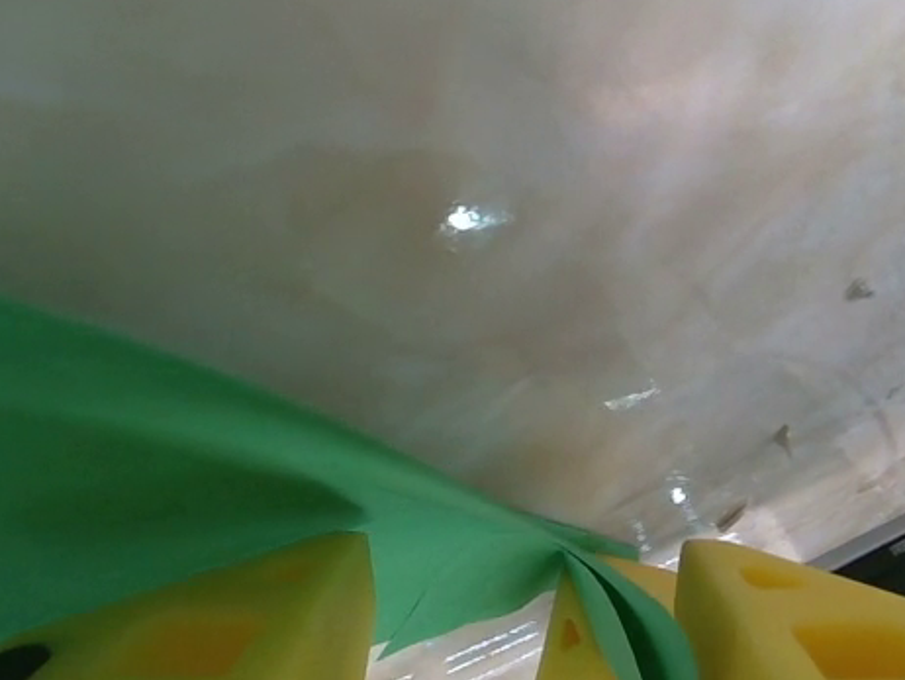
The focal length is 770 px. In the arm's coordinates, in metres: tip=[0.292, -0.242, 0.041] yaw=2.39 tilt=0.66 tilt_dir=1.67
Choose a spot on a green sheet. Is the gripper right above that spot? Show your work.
Green sheet: pixel (91, 469)
Where the gripper would land: (434, 413)
Error right in the picture: about -0.038 m
Error up in the picture: about 0.022 m, ignoring height (the point only appears below the landing spot because of the viewpoint)
Picture right, in the arm's axes = (cos(yaw), sin(yaw)) = (cos(2.39), sin(2.39)) = (-0.731, 0.683)
Picture up, in the arm's axes = (-sin(yaw), cos(yaw)) = (-0.683, -0.731)
Move = error right * picture right + error up * picture up = -0.038 * (-0.731, 0.683) + 0.022 * (-0.683, -0.731) = (0.013, -0.042) m
Goal = tip + move = (0.292, -0.242) + (0.013, -0.042) = (0.305, -0.284) m
Distance to move = sqrt(0.013^2 + (-0.042)^2) = 0.044 m
Lined up (within 0.02 m)? 0.044 >= 0.02, so no
